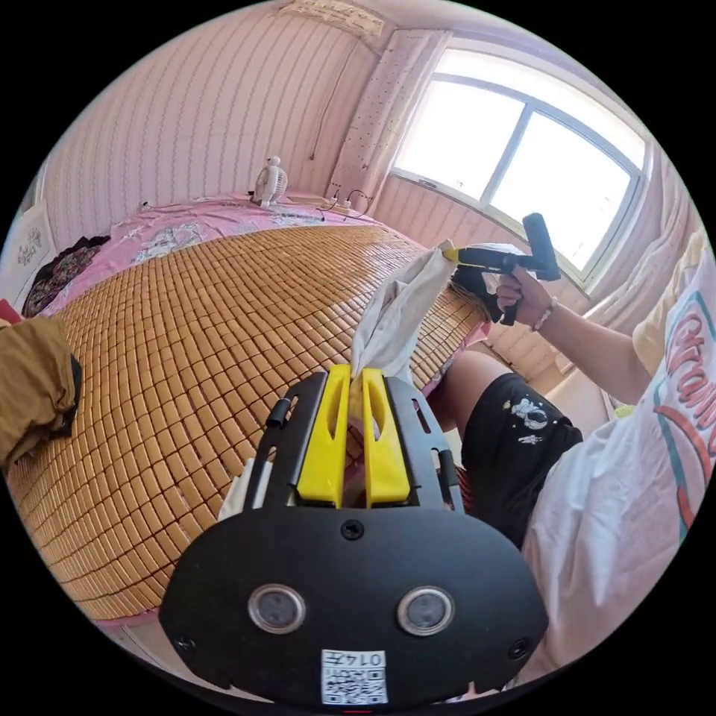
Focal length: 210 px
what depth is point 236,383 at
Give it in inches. Approximately 12.2 inches.
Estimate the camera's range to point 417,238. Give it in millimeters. Approximately 1705 millimeters.
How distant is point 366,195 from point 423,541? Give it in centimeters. Approximately 223.0 centimeters.
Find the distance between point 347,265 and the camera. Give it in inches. Approximately 27.2 inches.
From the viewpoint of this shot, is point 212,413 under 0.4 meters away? Yes.
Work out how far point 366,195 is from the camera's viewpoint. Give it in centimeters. Approximately 156.8 centimeters.
